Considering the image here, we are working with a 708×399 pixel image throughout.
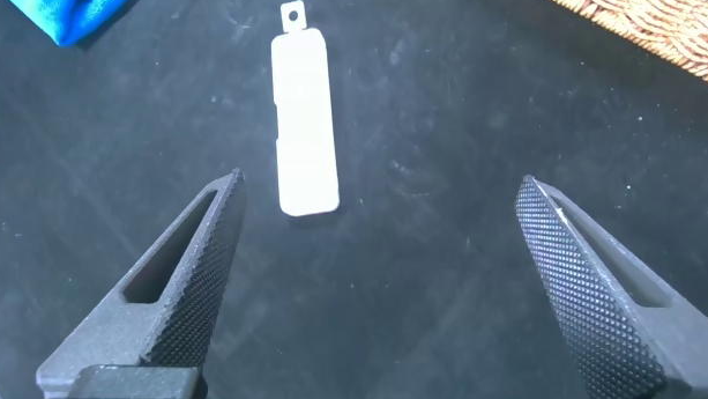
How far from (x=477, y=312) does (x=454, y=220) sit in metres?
0.054

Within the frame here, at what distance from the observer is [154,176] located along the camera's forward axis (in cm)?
27.7

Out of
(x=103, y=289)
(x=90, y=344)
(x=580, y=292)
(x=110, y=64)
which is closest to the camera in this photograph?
(x=90, y=344)

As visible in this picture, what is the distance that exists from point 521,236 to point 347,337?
118mm

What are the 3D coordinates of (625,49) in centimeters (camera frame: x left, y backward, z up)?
(-16.1, -22.2, 8.9)

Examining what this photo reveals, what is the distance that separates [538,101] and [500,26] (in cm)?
5.6

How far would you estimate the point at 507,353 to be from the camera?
205 mm

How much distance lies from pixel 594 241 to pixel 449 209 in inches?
5.18

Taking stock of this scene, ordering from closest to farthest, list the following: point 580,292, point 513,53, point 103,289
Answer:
1. point 580,292
2. point 513,53
3. point 103,289

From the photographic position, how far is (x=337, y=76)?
25.8 cm

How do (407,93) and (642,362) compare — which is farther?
(407,93)

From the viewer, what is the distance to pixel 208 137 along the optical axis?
27.3 centimetres

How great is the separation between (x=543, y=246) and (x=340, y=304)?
14.5 cm

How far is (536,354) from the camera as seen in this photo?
0.661ft

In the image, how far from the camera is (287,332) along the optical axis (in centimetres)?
23.3

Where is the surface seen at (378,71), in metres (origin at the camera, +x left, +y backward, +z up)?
(-0.016, -0.253, 0.086)

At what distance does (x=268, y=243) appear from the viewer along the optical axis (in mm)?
247

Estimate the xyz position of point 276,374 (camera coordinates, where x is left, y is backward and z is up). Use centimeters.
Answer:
(4.8, -23.0, -10.8)

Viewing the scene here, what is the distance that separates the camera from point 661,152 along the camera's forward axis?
0.208 m

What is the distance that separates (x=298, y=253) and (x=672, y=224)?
21.2 cm

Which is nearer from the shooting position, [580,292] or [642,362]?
[642,362]

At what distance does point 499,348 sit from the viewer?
0.206 meters

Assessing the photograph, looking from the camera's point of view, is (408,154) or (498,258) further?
(408,154)
